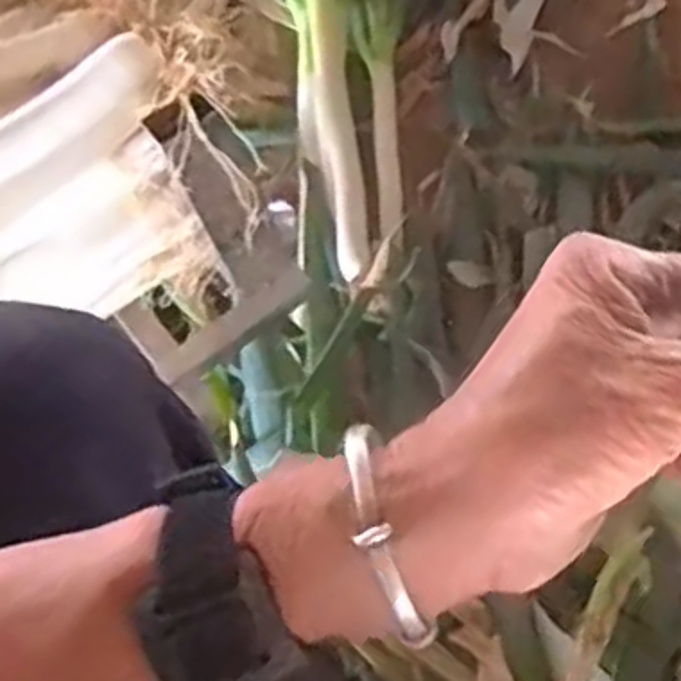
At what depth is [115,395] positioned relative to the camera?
37.6cm

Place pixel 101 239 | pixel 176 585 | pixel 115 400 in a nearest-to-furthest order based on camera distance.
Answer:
pixel 176 585 < pixel 115 400 < pixel 101 239

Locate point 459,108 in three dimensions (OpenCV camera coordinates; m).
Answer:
(0.108, -0.207, 0.904)

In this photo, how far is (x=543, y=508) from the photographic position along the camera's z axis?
0.256 metres

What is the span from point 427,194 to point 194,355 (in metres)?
0.291

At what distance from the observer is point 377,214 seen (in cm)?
84.6

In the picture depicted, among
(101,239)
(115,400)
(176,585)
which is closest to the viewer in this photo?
(176,585)

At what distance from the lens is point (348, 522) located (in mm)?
264

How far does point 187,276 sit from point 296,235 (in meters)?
0.211

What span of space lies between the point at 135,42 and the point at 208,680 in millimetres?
360

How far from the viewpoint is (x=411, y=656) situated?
1.828ft

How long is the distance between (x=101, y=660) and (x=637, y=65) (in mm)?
785

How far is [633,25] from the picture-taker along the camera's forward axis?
3.017 ft

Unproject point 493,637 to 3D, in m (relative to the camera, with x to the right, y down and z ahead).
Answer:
(0.085, 0.162, 0.557)

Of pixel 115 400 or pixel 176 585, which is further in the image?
pixel 115 400

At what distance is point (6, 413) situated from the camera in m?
0.365

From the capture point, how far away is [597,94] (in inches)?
35.20

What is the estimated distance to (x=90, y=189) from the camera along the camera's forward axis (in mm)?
569

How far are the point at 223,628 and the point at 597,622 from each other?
28.5 cm

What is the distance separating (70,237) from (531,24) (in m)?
0.536

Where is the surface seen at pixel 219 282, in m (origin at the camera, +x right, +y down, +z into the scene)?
(-0.077, -0.039, 0.697)
